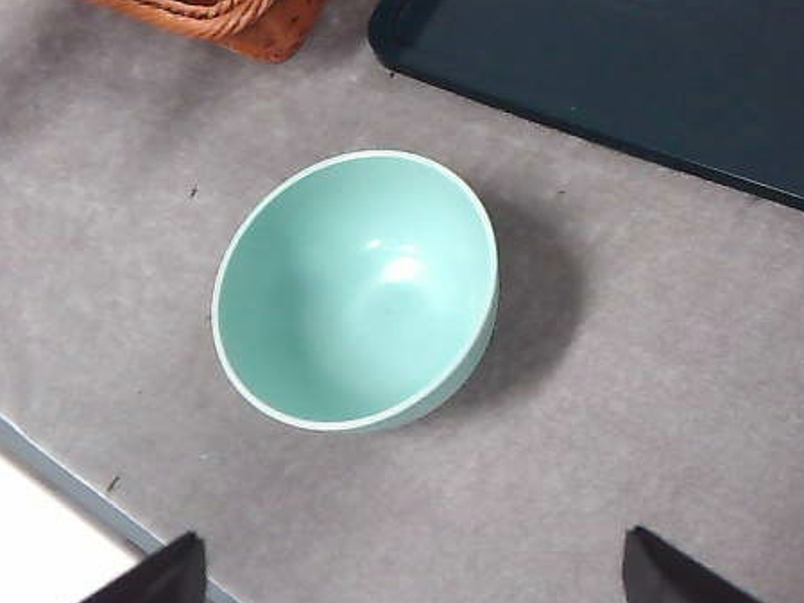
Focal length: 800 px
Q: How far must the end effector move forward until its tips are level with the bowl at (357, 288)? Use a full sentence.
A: Moving straight along its axis, the tool tip reaches the level of the bowl at (357, 288) after 250 mm.
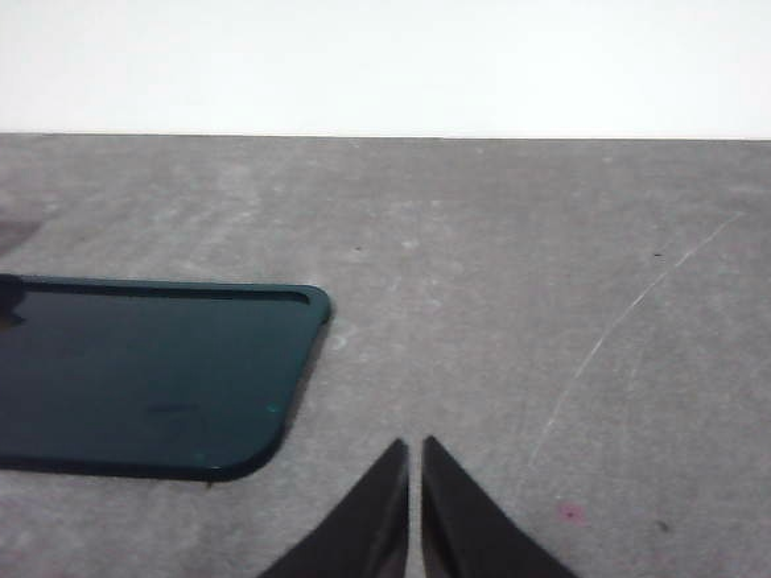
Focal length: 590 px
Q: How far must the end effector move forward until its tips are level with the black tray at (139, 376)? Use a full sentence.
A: Moving straight along its axis, the tool tip reaches the level of the black tray at (139, 376) after 190 mm.
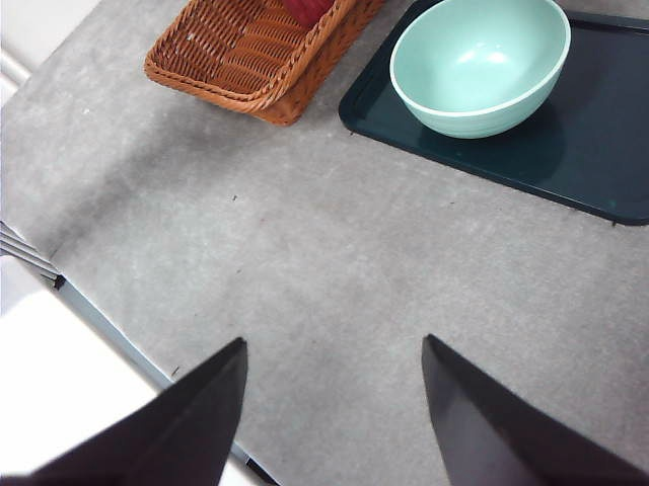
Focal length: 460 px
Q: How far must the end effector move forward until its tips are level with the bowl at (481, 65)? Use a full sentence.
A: Moving straight along its axis, the tool tip reaches the level of the bowl at (481, 65) after 293 mm.
